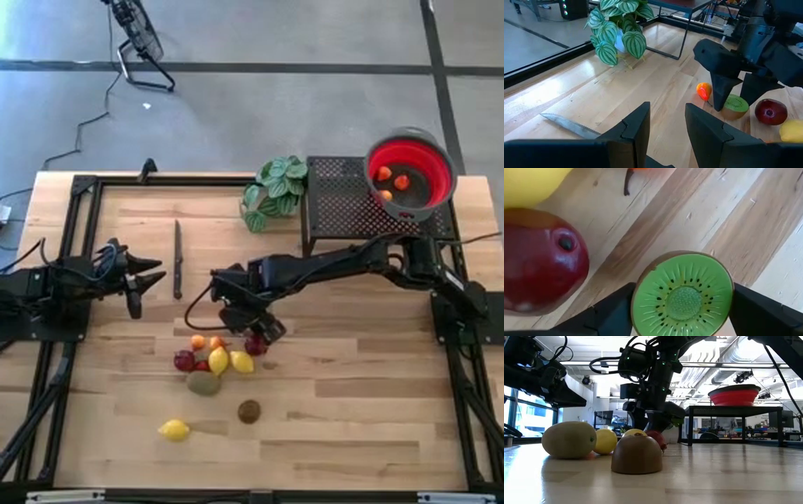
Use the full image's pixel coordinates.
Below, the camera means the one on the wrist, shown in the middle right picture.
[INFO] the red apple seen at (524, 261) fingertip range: 3.0 inches.
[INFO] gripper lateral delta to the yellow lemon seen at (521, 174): Left 2.6 inches.
